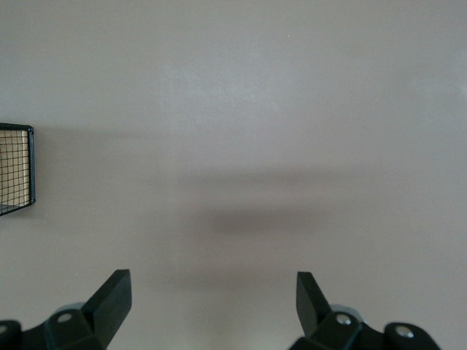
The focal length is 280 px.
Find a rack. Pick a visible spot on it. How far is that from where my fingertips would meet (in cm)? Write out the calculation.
Where the fingertips would meet: at (216, 278), depth ≈ 16.4 cm
Rack: at (15, 168), depth ≈ 53.5 cm
Ahead = object depth - fingertip depth = 53.5 - 16.4 = 37.1 cm
Right of the fingertips ≈ -41.0 cm
Down from the fingertips ≈ -7.4 cm
Total distance = sqrt(ahead^2 + right^2 + down^2) = sqrt(37.1^2 + (-41.0)^2 + (-7.4)^2) = 55.8 cm
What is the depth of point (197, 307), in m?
0.599
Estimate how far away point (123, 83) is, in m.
0.527
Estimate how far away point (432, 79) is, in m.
0.513
